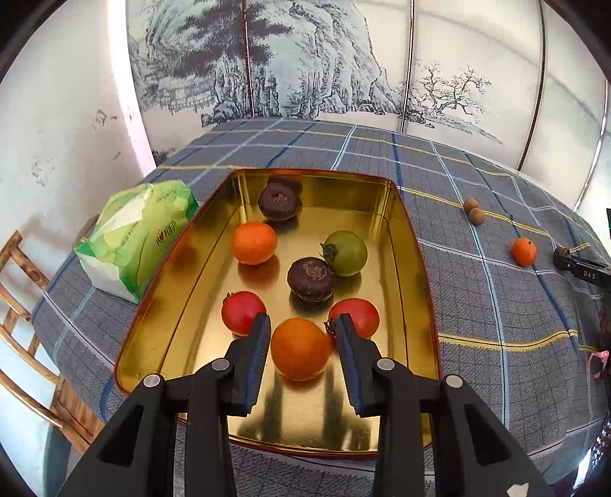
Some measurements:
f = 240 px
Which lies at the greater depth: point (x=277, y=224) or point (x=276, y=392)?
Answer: point (x=277, y=224)
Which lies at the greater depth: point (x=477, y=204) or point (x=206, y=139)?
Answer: point (x=206, y=139)
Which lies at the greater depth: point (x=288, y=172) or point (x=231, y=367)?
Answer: point (x=288, y=172)
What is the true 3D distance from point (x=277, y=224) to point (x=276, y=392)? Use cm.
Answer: 16.6 centimeters
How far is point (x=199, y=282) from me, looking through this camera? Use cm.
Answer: 18.9 centimeters
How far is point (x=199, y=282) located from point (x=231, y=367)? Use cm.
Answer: 13.4 centimeters
